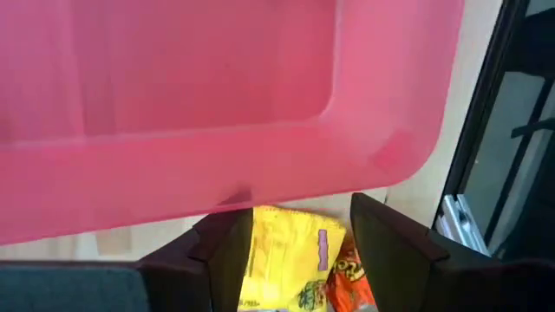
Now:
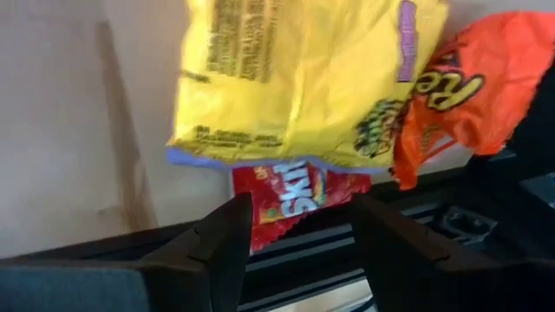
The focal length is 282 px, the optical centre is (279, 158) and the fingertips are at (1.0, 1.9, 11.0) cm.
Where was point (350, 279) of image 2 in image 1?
out of view
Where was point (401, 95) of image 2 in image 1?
[322, 277]
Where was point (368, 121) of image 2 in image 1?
[304, 291]
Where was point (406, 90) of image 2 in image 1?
[325, 274]
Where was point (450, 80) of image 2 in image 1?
[352, 265]
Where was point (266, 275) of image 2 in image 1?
out of view
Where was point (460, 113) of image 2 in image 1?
[360, 284]
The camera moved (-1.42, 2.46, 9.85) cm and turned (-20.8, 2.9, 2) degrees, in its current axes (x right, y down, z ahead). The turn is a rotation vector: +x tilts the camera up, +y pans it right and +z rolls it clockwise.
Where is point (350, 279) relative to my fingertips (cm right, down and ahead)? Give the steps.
Match in image 1: out of view, so can't triangulate
Depth by eye ≈ 17.3 cm
Right of the camera = (x - centre x) × depth / focal length = (350 - 279) × 17.3 / 282 = 4.4 cm
Down from the camera = (y - centre y) × depth / focal length = (279 - 158) × 17.3 / 282 = 7.4 cm
From the fingertips = (right, down, depth) - fingertips = (4.4, 7.4, 17.3) - (1.0, 1.9, 11.0) = (3.4, 5.5, 6.3) cm
Between the fingers? no
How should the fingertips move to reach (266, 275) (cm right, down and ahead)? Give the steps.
Match in image 1: out of view, so can't triangulate
Depth by eye ≈ 14.9 cm
Right of the camera = (x - centre x) × depth / focal length = (266 - 279) × 14.9 / 282 = -0.7 cm
Down from the camera = (y - centre y) × depth / focal length = (275 - 158) × 14.9 / 282 = 6.2 cm
From the fingertips = (right, down, depth) - fingertips = (-0.7, 6.2, 14.9) - (1.0, 1.9, 11.0) = (-1.7, 4.3, 3.9) cm
Between the fingers? no
